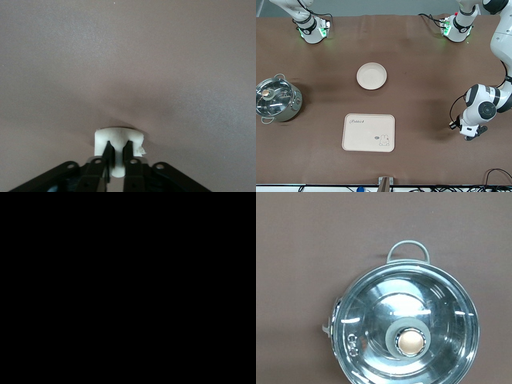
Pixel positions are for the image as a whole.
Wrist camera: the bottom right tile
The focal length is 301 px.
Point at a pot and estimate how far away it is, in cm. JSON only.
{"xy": [404, 337], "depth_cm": 44.4}
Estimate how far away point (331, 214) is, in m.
0.60
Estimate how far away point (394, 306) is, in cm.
59.0
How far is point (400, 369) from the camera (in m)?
0.58
